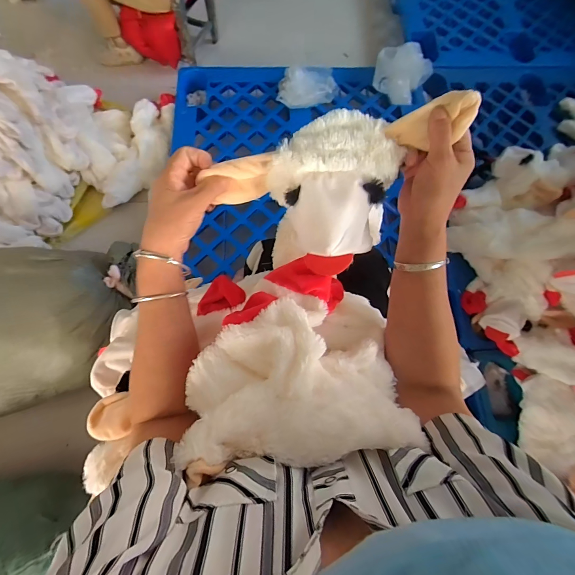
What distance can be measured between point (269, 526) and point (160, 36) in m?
1.793

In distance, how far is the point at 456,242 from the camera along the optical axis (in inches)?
43.32

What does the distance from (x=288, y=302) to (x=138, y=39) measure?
1.688 meters

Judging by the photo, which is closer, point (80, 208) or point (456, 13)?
point (80, 208)

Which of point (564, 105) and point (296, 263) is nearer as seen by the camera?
point (296, 263)

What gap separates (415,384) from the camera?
0.393 metres

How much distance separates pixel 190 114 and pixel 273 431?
4.456ft

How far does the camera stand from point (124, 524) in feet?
0.762

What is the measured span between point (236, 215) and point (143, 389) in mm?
851

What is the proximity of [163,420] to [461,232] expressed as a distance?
1.067m

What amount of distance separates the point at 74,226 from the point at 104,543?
1287mm

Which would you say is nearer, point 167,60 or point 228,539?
point 228,539

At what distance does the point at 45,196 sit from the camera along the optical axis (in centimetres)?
116.8

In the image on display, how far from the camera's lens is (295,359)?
316 mm

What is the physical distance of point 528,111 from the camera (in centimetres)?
156.9

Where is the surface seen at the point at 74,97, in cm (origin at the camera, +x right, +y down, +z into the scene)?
(-84.5, -75.1, 125.6)

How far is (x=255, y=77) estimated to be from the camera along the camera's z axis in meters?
1.362

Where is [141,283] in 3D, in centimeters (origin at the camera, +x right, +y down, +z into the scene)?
(-16.5, -0.5, 36.0)

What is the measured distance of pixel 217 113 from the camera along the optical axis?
4.285 feet

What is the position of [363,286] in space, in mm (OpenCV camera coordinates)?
(165, -3, 688)

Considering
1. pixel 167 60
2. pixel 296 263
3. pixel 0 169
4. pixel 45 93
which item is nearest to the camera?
pixel 296 263

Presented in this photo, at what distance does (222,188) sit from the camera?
36.8cm

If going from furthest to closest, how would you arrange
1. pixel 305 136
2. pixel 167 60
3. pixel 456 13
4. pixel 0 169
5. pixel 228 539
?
pixel 456 13
pixel 167 60
pixel 0 169
pixel 305 136
pixel 228 539
